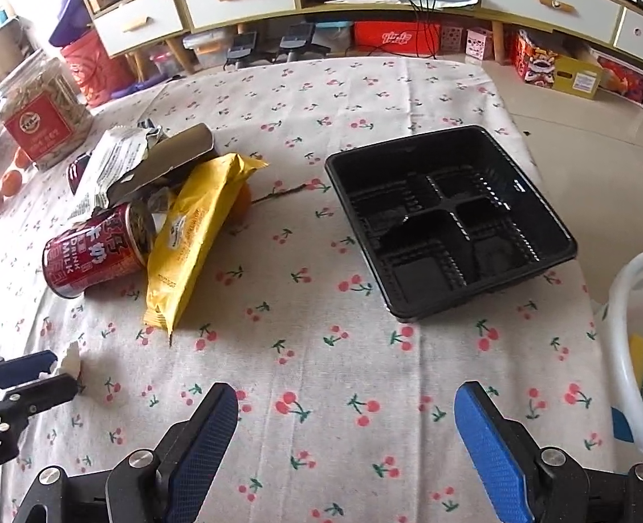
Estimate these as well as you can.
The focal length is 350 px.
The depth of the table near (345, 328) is 7.3 in.
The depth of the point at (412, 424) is 6.0 in.
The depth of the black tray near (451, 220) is 7.3 in.
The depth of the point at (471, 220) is 7.9 in.
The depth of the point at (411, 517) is 5.0 in.
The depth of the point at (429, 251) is 7.9 in.
